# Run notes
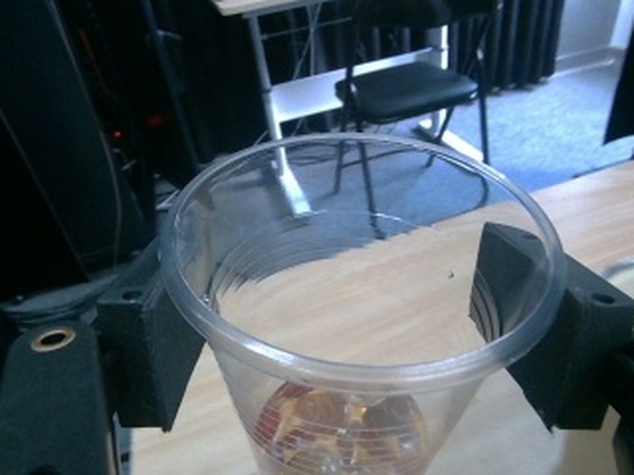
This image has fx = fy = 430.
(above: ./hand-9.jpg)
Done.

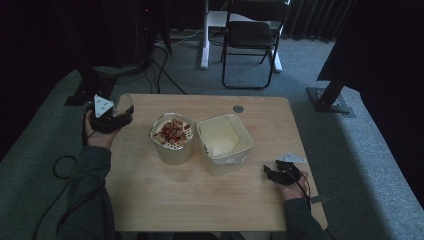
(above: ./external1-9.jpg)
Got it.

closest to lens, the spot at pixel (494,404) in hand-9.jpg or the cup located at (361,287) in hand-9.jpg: The cup located at (361,287) in hand-9.jpg.
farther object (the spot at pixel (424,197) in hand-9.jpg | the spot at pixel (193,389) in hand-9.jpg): The spot at pixel (193,389) in hand-9.jpg.
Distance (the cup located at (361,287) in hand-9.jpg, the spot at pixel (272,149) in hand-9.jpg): 6.2cm.
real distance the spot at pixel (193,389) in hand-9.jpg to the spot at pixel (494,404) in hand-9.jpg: 22.3cm.
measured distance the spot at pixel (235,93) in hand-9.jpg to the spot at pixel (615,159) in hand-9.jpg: 161.6cm.
